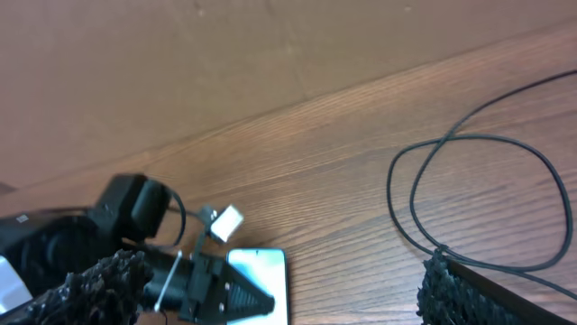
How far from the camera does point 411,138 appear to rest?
44.4 centimetres

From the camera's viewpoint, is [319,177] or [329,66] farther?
[329,66]

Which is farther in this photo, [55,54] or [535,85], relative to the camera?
[55,54]

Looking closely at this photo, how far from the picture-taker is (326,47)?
48.8cm

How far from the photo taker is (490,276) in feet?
1.04

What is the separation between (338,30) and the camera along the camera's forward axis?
464mm

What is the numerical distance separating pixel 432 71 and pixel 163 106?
500 mm

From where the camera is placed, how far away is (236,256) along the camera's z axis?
1.211ft

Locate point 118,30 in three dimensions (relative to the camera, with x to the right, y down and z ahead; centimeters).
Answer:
(-26.0, -20.3, 45.0)

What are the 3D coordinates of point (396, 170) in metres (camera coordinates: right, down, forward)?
(0.161, 0.013, 0.425)

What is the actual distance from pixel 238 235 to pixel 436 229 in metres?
0.28

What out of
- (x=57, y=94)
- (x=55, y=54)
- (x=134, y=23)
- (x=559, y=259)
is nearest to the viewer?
(x=559, y=259)

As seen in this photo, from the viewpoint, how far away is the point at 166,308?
303 mm

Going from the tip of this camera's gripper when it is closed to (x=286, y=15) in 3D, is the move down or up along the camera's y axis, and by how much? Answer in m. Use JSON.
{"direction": "up", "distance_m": 0.256}

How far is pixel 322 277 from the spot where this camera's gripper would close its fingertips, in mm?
312

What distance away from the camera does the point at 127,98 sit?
0.56 m

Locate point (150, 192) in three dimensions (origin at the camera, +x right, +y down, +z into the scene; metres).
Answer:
(-0.146, 0.034, 0.315)

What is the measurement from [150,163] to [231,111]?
22.2cm

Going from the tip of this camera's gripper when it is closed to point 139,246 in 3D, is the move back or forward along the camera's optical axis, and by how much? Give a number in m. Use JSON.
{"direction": "forward", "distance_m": 0.220}

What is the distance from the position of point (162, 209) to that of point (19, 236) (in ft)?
0.40

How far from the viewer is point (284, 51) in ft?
1.61

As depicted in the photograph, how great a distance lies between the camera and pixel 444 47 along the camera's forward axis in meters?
0.49

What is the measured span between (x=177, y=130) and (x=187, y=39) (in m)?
0.22

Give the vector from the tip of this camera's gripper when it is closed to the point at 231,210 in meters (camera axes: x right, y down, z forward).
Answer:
(-0.067, 0.026, 0.268)

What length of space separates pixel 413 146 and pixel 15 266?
1.502 feet

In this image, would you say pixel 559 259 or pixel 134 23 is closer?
pixel 559 259

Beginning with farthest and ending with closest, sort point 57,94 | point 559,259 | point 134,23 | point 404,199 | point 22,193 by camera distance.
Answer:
point 22,193
point 57,94
point 134,23
point 404,199
point 559,259
